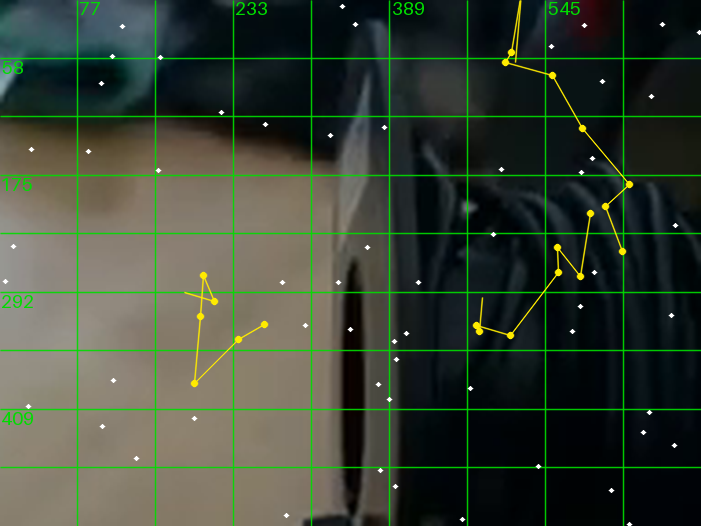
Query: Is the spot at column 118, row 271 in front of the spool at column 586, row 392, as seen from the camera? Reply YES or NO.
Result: NO.
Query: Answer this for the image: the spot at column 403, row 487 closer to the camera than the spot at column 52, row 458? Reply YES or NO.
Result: YES.
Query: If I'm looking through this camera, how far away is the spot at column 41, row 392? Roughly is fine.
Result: Estimated at 310 millimeters.
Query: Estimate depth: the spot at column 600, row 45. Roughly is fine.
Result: Estimated at 219 millimeters.
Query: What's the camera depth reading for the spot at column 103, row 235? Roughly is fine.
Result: 410 millimeters.
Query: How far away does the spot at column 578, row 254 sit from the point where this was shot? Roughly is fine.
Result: 121 millimeters, roughly.
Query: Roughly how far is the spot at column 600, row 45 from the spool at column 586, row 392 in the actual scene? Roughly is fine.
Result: It's about 115 millimeters.
